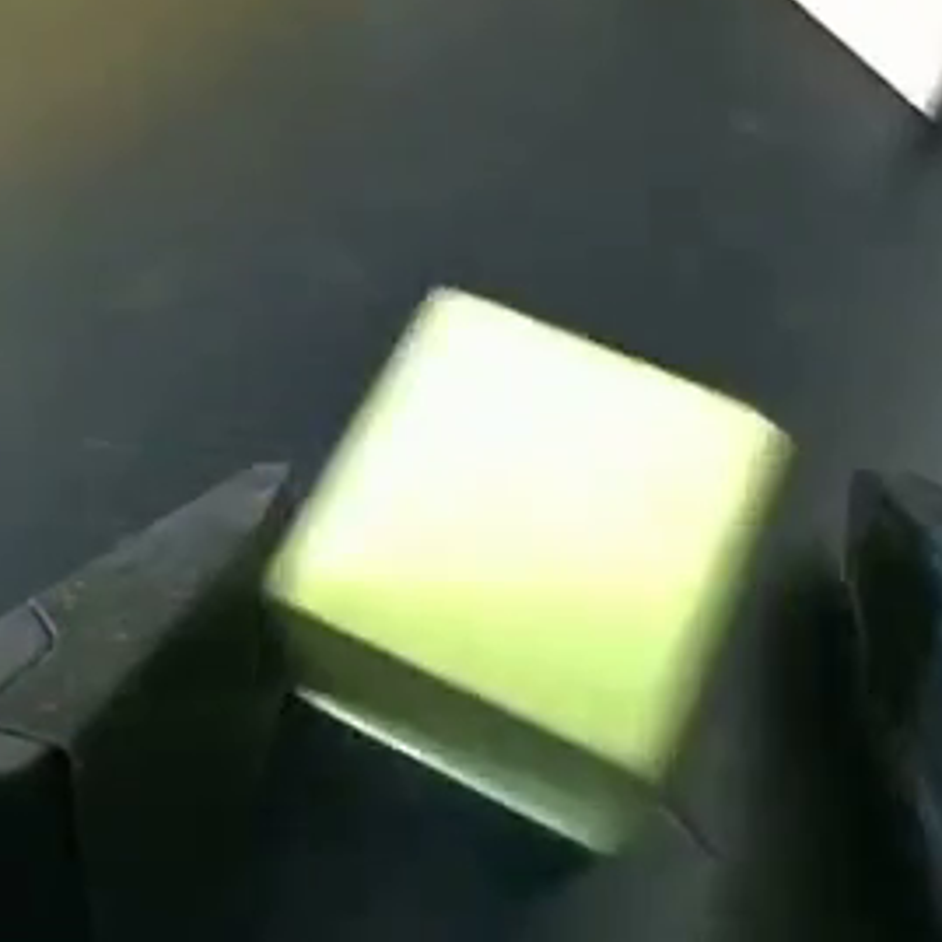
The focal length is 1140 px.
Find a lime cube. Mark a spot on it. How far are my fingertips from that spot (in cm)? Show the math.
Where the fingertips would meet: at (589, 523), depth ~ 11.0 cm
Lime cube: at (530, 558), depth ~ 8.8 cm
Forward = object depth - fingertip depth = 8.8 - 11.0 = -2.2 cm
Right of the fingertips ~ -0.7 cm
Down from the fingertips ~ -0.1 cm
Total distance = sqrt(forward**2 + right**2 + down**2) = sqrt((-2.2)**2 + (-0.7)**2 + (-0.1)**2) = 2.3 cm
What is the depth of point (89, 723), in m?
0.061
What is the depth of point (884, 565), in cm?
10.0
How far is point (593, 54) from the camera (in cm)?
15.4
